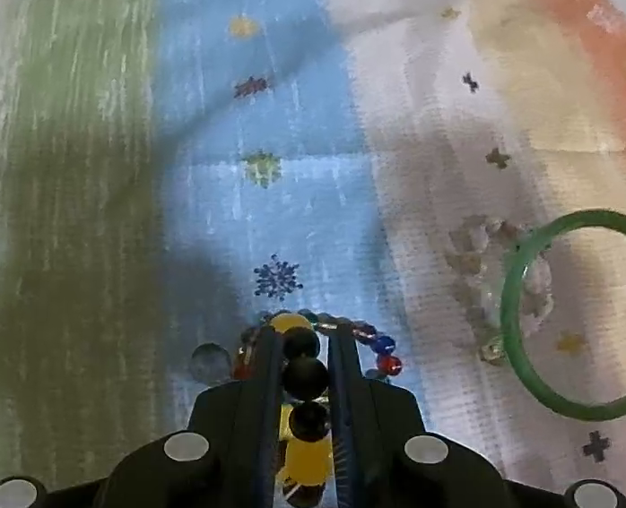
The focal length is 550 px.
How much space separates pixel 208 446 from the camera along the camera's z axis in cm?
8.0

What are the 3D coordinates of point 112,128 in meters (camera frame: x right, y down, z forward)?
(-0.108, -0.066, 0.277)

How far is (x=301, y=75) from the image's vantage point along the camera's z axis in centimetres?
31.0

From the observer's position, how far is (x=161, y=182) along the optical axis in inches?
10.58

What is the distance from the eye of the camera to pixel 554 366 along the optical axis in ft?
0.845

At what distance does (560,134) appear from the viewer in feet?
1.075

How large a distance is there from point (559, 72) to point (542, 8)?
79 mm

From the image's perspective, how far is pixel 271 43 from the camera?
323 mm

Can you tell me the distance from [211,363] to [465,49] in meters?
0.259

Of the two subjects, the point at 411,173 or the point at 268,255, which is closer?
the point at 268,255

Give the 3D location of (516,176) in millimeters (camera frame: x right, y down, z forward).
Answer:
(119, -44, 306)

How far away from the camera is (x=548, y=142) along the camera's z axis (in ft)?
1.057

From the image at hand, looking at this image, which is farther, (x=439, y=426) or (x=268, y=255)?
(x=268, y=255)

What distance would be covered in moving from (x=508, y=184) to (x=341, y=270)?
0.381ft

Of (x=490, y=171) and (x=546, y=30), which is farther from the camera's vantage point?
(x=546, y=30)

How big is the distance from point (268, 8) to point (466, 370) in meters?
0.254

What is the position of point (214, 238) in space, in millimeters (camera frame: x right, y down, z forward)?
(-47, -7, 261)

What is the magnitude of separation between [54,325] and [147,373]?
4.8 centimetres

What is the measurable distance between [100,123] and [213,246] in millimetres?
97

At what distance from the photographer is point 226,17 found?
32.7cm

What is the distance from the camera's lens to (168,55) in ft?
0.999

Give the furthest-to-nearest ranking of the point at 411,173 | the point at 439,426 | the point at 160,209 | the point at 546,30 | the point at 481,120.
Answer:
the point at 546,30 > the point at 481,120 > the point at 411,173 > the point at 160,209 > the point at 439,426

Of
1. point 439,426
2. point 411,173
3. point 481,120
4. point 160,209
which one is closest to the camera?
point 439,426
